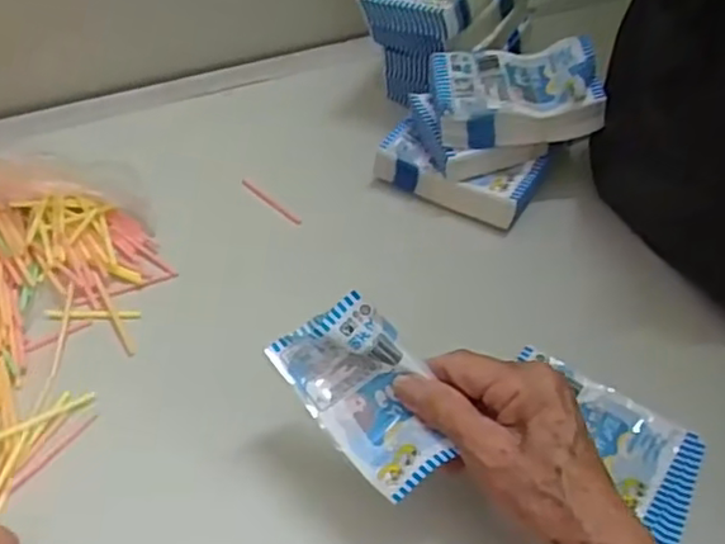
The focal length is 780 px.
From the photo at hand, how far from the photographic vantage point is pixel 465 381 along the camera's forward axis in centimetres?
35.8

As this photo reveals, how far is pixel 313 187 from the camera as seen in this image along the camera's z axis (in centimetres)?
57.7

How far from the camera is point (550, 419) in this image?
33.4 centimetres

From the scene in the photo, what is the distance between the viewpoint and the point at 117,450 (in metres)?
0.45

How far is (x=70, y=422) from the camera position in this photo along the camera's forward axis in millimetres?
452

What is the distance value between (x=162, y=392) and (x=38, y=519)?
0.317ft

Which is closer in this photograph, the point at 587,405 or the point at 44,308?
the point at 587,405

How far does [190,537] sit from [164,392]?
3.61 inches

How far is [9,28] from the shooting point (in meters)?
0.78

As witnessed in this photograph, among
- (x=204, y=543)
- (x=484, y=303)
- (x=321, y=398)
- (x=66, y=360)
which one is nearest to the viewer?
(x=321, y=398)

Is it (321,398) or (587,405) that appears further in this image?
(587,405)

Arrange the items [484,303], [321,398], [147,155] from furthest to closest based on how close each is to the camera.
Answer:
1. [147,155]
2. [484,303]
3. [321,398]

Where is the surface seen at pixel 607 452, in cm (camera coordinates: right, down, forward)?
(13.2, 9.7, 41.9)

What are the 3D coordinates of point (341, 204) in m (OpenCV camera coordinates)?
(-0.015, -0.049, 0.568)

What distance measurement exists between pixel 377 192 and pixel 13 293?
0.25m

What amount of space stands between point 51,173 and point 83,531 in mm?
227

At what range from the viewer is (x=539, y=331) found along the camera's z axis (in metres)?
0.52

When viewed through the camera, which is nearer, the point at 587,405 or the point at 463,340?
the point at 587,405

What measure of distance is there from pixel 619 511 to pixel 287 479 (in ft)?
0.61

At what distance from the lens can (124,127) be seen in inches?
24.97

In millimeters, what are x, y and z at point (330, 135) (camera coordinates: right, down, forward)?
(-24, -101, 570)

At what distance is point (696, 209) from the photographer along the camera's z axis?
43.0cm

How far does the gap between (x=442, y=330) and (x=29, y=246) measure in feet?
0.95
